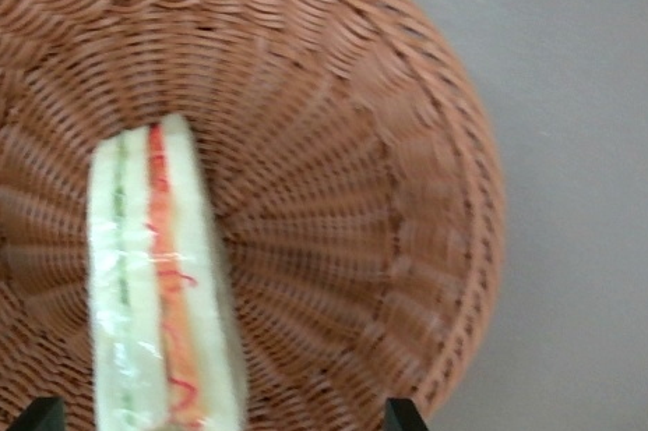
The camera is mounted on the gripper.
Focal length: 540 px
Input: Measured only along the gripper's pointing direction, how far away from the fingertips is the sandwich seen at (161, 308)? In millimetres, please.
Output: 49 mm along the approach axis.
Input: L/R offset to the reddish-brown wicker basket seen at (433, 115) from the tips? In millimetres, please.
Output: Probably 81 mm to the right.
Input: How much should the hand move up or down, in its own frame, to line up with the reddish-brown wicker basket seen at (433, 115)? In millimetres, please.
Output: Shift 90 mm up.
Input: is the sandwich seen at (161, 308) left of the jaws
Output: yes
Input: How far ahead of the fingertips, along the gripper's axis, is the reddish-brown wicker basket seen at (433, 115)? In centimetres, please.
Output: 7.7 cm.
